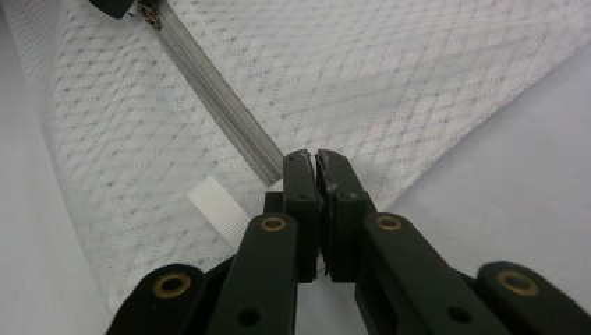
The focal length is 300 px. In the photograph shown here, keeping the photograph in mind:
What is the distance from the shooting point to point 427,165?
11.1cm

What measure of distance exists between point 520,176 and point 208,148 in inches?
4.52

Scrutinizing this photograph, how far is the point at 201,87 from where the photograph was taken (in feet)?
0.451

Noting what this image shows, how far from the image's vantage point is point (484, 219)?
103 mm

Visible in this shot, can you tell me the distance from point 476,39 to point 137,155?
149mm

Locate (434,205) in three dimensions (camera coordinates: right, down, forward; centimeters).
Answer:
(4.9, 1.4, 10.7)

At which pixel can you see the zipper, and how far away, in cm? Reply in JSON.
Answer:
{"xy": [215, 90], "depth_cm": 13.5}

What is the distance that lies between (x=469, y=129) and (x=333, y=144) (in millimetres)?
53

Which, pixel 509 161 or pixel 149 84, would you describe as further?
pixel 149 84

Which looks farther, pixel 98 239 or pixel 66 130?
pixel 66 130

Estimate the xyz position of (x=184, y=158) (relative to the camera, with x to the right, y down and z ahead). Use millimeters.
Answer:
(-43, -3, 118)

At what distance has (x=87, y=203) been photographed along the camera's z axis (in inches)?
4.39

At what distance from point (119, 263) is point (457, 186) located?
4.66 inches

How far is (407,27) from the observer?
0.455 feet

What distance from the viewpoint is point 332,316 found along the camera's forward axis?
0.318ft

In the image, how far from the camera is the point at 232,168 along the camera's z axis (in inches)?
4.68

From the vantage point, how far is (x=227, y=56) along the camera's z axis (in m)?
0.143
